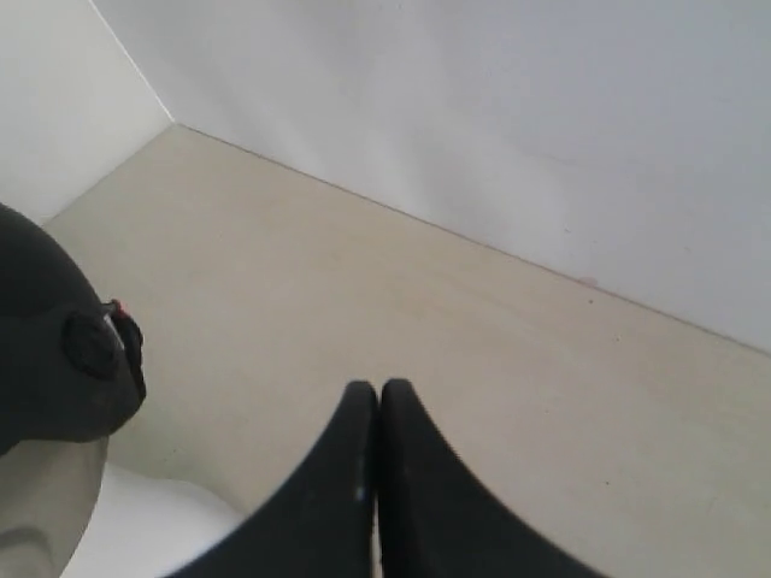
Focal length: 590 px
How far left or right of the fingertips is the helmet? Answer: left: 0.139m
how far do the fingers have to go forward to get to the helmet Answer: ~0.140m
